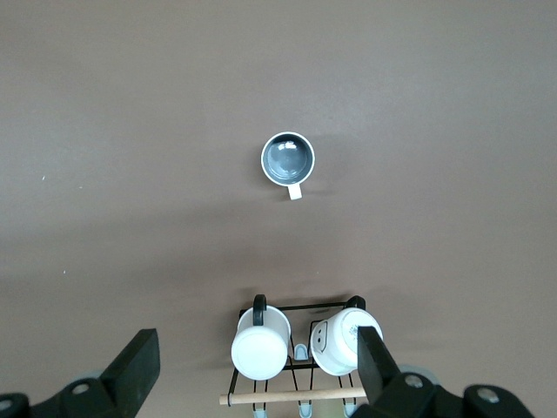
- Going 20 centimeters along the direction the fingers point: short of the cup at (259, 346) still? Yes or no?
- Yes.
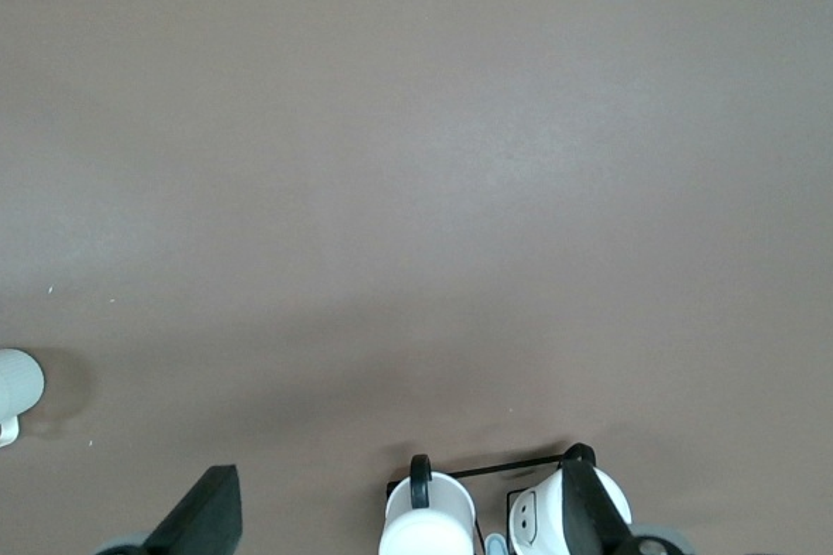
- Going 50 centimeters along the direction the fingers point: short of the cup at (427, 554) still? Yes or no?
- No.
